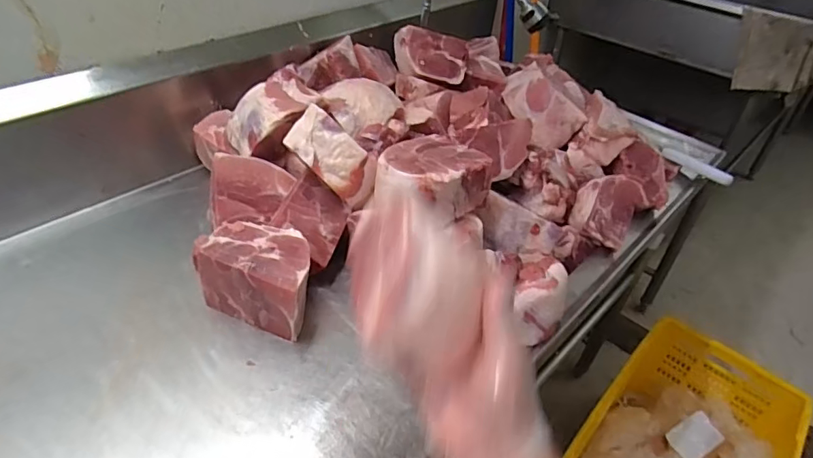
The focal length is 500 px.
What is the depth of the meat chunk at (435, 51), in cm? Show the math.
Opposite edges: (393, 46), (466, 62)
True span: about 15.1 cm
Span in pixels = sqrt((466 - 393)^2 + (62 - 46)^2) = 75 px
Distance from the camera = focal length * true span / span in pixels = 500 * 15.1 / 75 = 100.7 cm
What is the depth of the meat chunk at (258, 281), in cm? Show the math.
Opposite edges: (289, 228), (289, 341)
True span: about 15.0 cm
Span in pixels = 341 - 228 = 113 px
Distance from the camera = focal length * true span / span in pixels = 500 * 15.0 / 113 = 66.4 cm
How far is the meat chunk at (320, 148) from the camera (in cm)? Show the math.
Opposite edges: (288, 131), (360, 197)
True span: about 14.1 cm
Span in pixels = sqrt((360 - 288)^2 + (197 - 131)^2) = 98 px
Distance from the camera = focal length * true span / span in pixels = 500 * 14.1 / 98 = 71.9 cm
